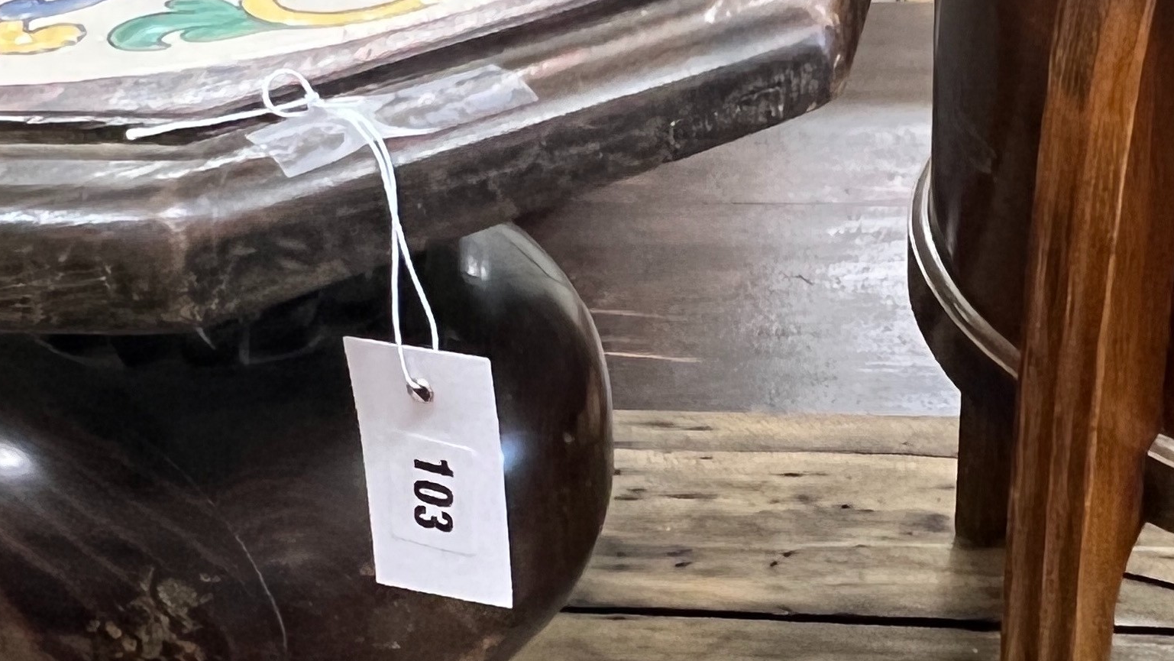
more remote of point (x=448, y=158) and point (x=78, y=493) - point (x=78, y=493)
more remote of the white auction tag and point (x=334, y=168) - the white auction tag
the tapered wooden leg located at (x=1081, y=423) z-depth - 0.76 meters
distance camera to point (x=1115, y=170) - 0.71 meters
